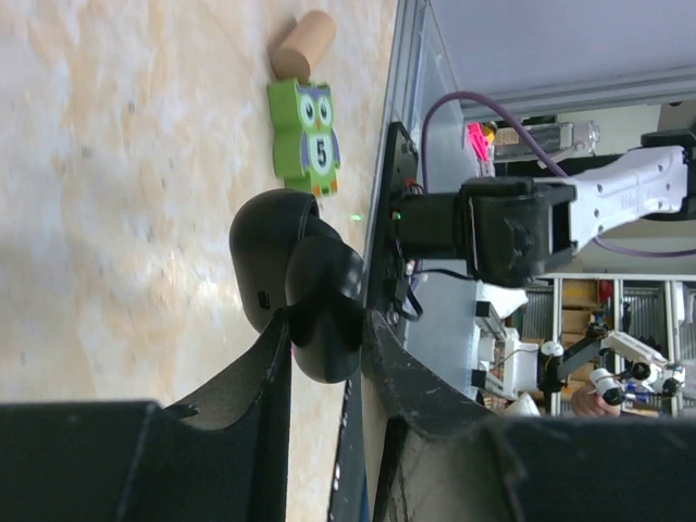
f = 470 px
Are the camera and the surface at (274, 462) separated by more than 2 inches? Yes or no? yes
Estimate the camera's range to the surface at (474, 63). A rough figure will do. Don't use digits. twenty-six inches
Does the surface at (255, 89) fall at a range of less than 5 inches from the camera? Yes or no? no
